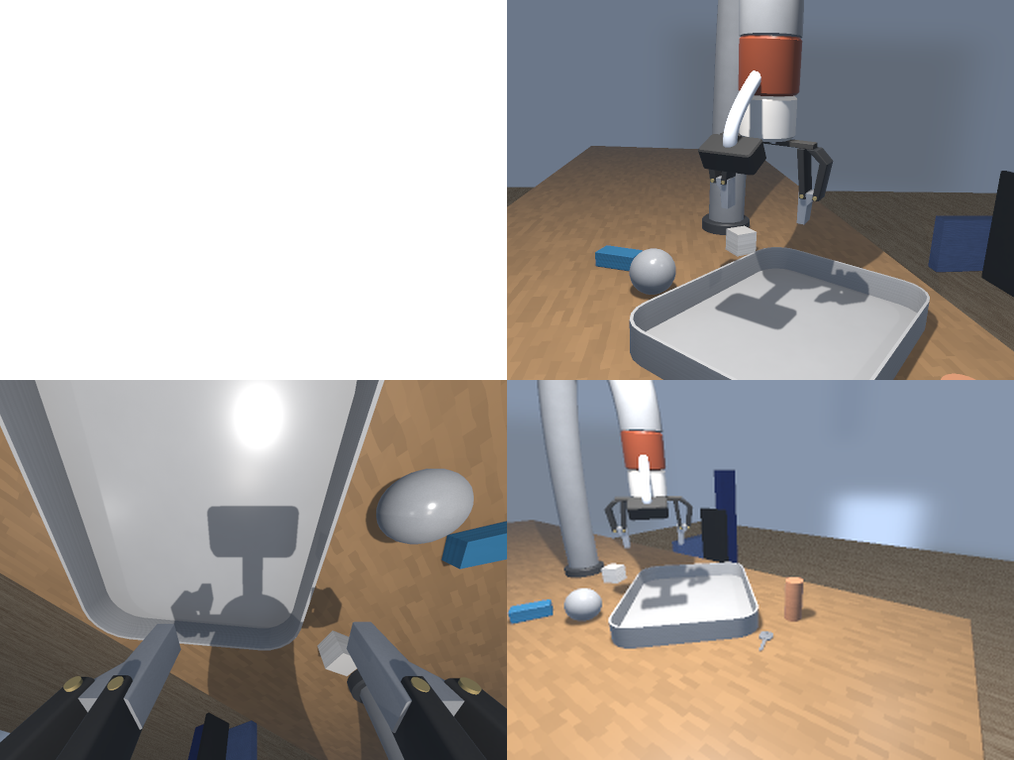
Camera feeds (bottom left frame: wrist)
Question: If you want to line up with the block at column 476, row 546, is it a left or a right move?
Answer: Right, as far as I can tell.

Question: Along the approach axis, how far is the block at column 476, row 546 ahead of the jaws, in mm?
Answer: 96 millimeters ahead.

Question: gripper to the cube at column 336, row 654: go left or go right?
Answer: From what I can see, right.

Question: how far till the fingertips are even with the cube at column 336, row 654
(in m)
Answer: Still 0.097 meters.

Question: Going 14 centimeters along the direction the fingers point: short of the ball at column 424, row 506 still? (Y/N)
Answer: N

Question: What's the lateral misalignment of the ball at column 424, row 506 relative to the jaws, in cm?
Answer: 11.1 centimeters to the right to line up with the ball at column 424, row 506.

